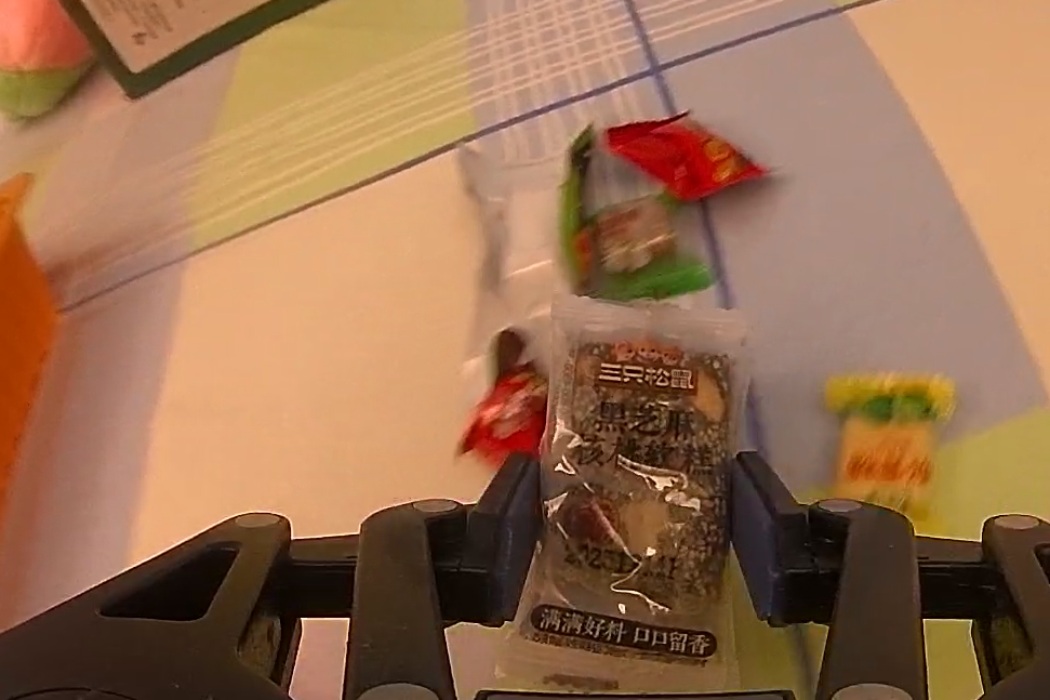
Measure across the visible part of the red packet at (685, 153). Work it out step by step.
Real size ≈ 2.3 cm
Edges: (663, 184), (704, 127)
Size in pixels = √((704 − 663)² + (184 − 127)²) = 70 px
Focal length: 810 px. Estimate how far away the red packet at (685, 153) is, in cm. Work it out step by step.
Depth = focal length × real size / size in pixels = 810 × 2.3 / 70 = 26.6 cm
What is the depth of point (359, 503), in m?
0.23
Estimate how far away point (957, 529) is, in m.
0.17
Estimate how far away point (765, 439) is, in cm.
20.6
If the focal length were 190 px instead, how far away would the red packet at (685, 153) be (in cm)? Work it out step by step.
Depth = focal length × real size / size in pixels = 190 × 2.3 / 70 = 6.2 cm
